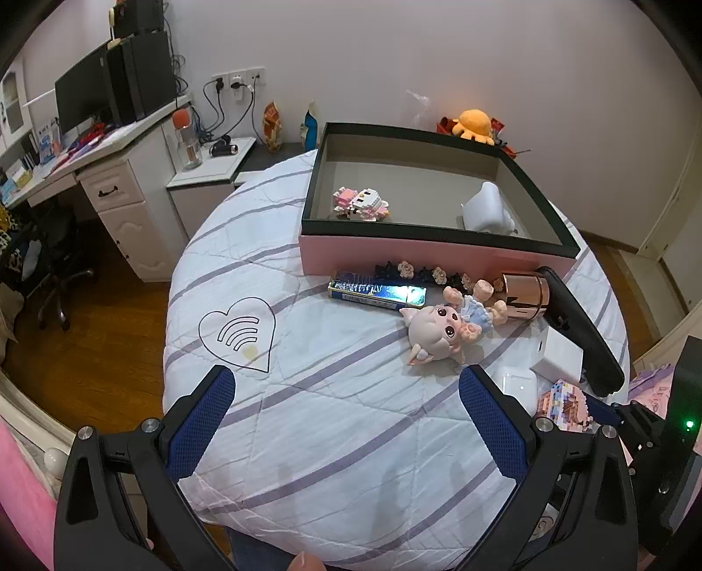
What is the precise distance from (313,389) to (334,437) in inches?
1.42

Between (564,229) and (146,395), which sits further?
(146,395)

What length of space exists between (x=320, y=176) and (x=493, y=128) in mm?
1161

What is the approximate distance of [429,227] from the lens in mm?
196

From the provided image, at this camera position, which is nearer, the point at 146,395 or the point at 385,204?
the point at 385,204

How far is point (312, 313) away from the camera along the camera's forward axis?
0.211 m

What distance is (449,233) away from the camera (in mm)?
198

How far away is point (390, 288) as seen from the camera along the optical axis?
8.47 inches

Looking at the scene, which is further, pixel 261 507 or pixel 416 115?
pixel 416 115

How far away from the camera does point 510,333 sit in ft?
0.676

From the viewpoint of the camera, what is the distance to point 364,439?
15.4 cm

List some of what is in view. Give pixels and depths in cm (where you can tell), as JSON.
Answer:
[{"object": "monitor", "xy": [84, 95]}, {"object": "blue pack", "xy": [377, 292], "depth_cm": 21.3}, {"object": "flower hair clip", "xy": [413, 270], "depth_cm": 22.4}, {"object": "pink-white brick model", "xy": [360, 203], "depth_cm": 25.4}, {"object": "doll", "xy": [443, 330], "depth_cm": 17.6}]

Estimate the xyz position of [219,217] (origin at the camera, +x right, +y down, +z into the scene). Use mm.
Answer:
(-145, -83, 282)

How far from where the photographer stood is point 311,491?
0.131m

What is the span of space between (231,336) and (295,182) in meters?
0.219

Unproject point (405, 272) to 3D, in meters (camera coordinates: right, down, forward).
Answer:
(0.050, -0.013, 0.215)

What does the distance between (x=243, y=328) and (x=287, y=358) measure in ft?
0.145

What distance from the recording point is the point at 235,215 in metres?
0.283
